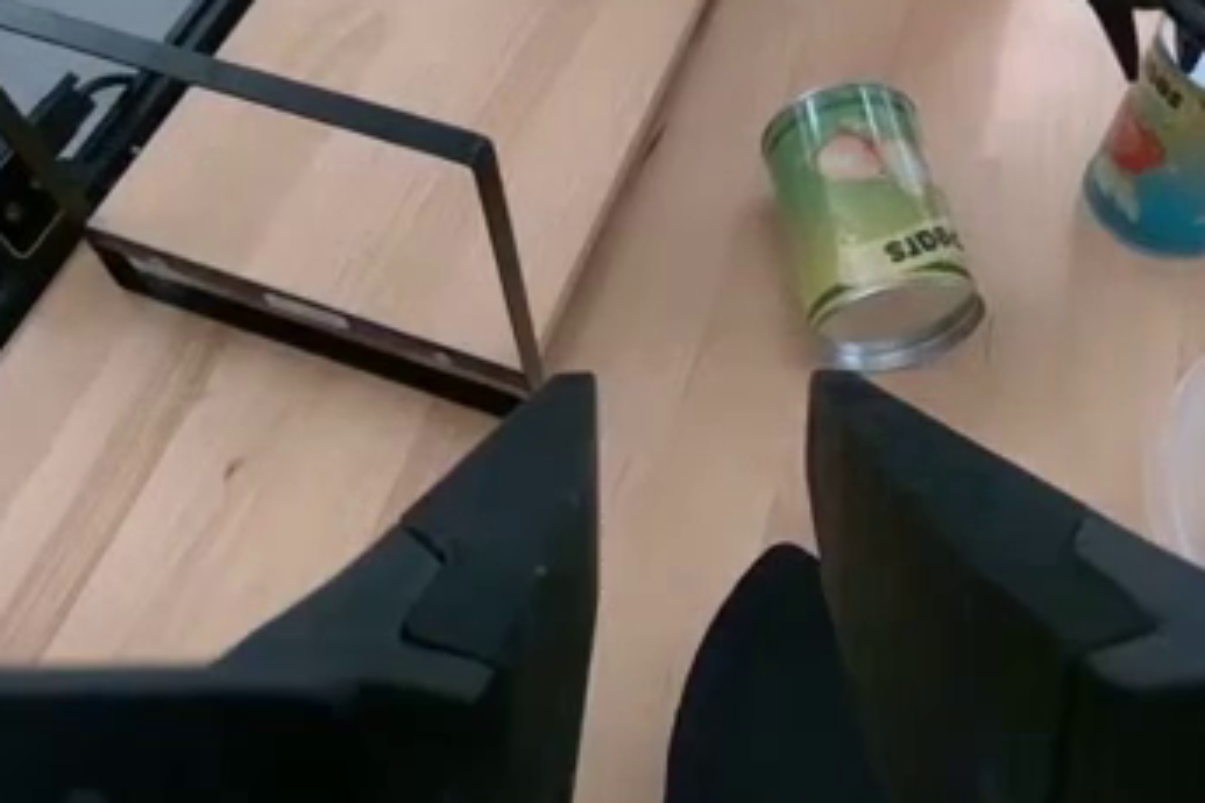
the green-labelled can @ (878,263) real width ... 6 cm.
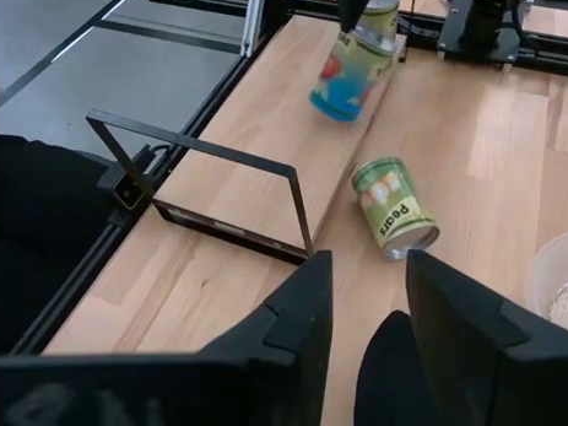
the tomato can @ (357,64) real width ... 6 cm.
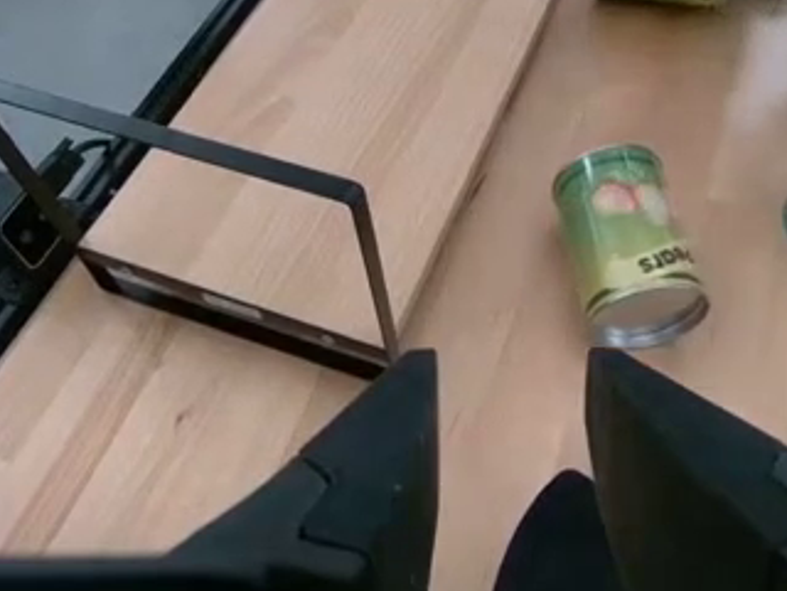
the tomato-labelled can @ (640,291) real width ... 6 cm.
